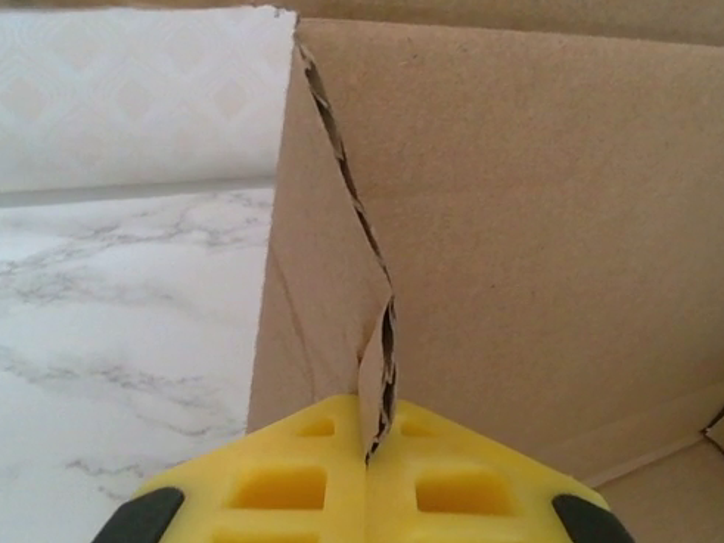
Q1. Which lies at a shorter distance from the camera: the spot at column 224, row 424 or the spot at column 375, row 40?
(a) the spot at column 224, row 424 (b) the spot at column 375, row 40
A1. b

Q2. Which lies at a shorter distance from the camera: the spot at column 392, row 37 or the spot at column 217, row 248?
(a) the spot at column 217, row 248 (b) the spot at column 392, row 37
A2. b

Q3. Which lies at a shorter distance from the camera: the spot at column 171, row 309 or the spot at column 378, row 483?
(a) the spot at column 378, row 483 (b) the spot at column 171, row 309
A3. a

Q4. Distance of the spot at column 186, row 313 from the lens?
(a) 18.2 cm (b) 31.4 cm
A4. b

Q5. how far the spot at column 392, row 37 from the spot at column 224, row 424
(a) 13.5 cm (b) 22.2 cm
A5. b

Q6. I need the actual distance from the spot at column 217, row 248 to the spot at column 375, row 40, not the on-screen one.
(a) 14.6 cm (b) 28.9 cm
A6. b

